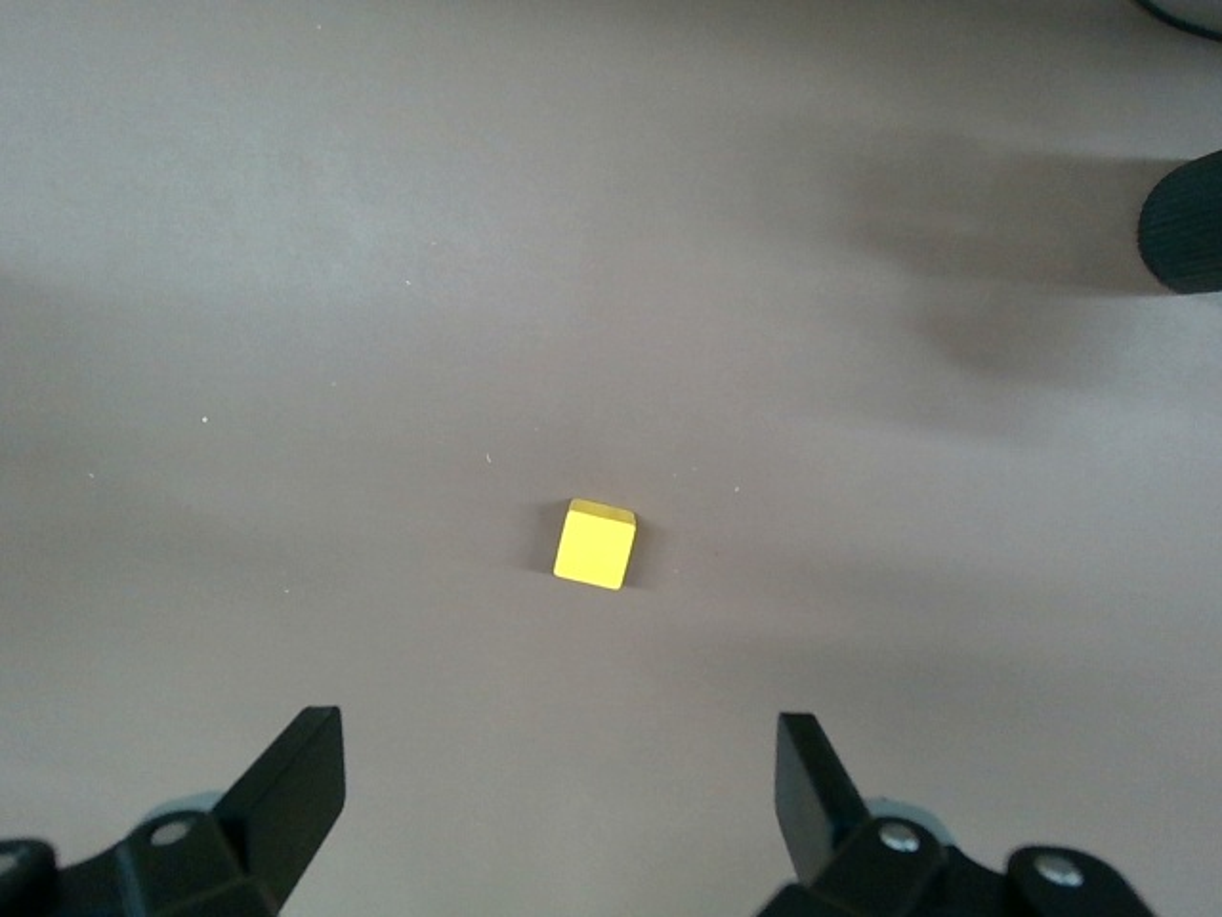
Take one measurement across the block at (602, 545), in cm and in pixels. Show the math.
Real span ≈ 5.5 cm
Edges: (559, 535), (633, 553)
Span in pixels = √((633 − 559)² + (553 − 535)²) = 76 px
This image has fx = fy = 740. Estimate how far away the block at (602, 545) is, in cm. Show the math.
Depth = focal length × real span ÷ span in pixels = 740 × 5.5 ÷ 76 = 53.6 cm
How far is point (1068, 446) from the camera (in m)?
0.560
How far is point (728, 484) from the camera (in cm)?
56.8
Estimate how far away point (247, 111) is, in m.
0.532
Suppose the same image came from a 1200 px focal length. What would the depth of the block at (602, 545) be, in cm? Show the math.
Depth = focal length × real span ÷ span in pixels = 1200 × 5.5 ÷ 76 = 86.8 cm
